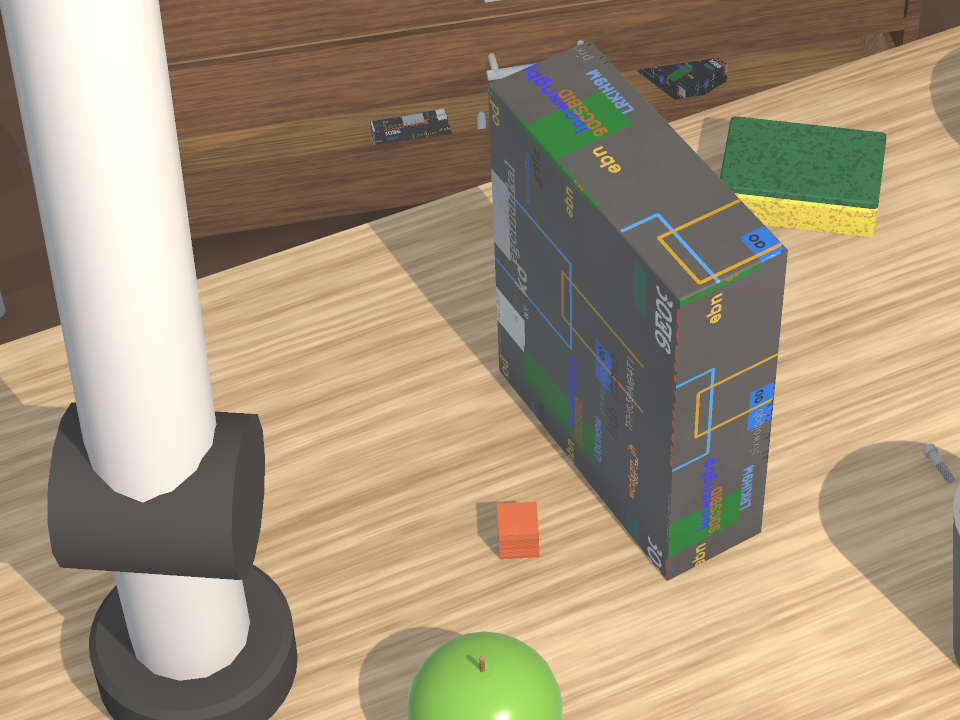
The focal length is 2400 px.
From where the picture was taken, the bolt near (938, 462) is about 1.30 m away.
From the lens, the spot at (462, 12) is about 2.60 m away.
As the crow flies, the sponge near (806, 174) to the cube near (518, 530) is 0.30 m.
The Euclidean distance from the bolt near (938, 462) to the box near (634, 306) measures 0.25 m.
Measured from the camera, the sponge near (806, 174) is 1.41 m away.
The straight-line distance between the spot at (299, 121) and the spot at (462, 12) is 0.31 m.
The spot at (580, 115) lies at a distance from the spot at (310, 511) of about 0.28 m.
